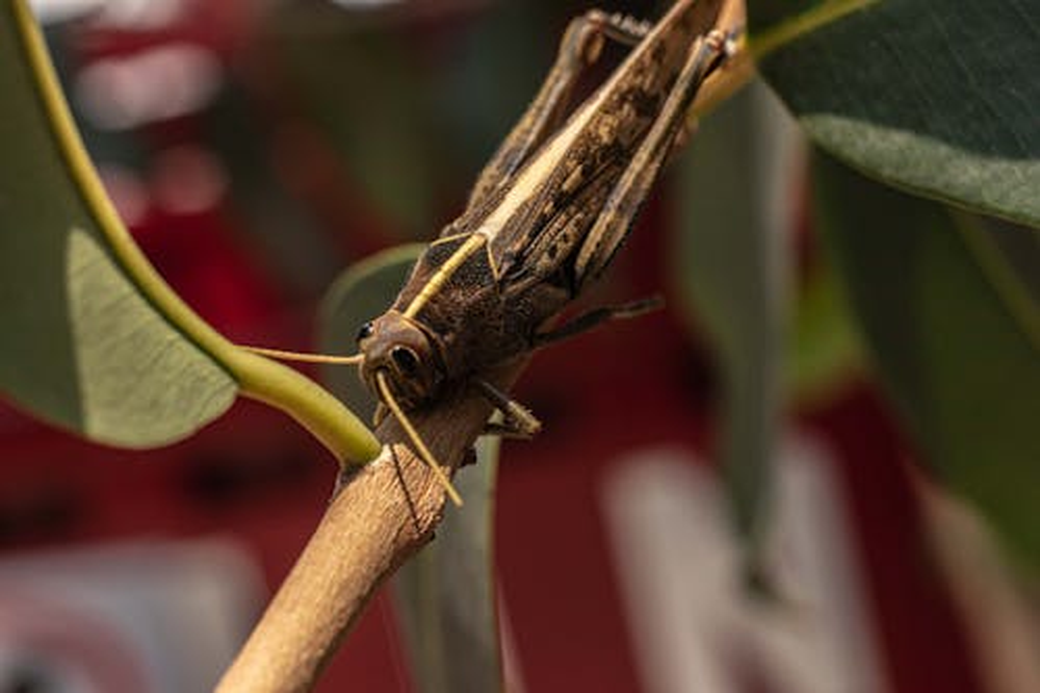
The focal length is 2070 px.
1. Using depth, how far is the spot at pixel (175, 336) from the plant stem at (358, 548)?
Going straight from the spot at pixel (175, 336) to the plant stem at (358, 548) covers 44 millimetres.
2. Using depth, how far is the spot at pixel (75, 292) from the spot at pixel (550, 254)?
Going straight from the spot at pixel (75, 292) to the spot at pixel (550, 254) covers 53 millimetres.
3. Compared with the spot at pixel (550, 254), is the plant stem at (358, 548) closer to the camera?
yep
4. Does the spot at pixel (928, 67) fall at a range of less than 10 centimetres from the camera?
nope
